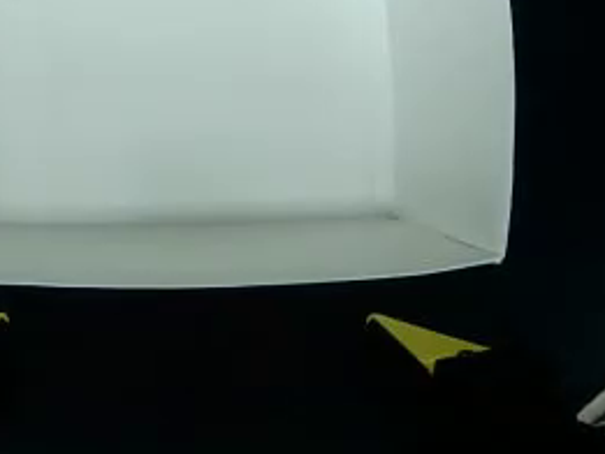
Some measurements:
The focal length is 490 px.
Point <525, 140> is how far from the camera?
Roughly 399 mm
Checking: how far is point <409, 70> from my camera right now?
Roughly 331 mm
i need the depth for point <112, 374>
Roughly 351 mm
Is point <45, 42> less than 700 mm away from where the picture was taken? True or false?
True
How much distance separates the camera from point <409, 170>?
Roughly 348 mm
